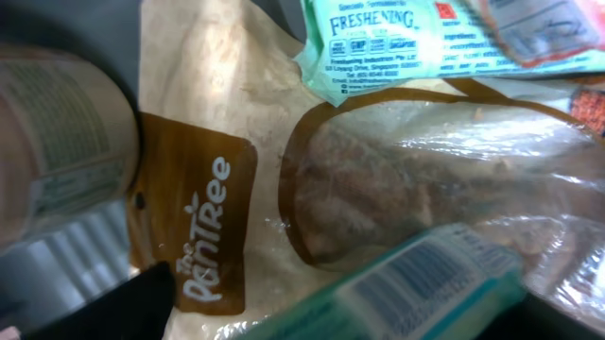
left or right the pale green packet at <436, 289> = right
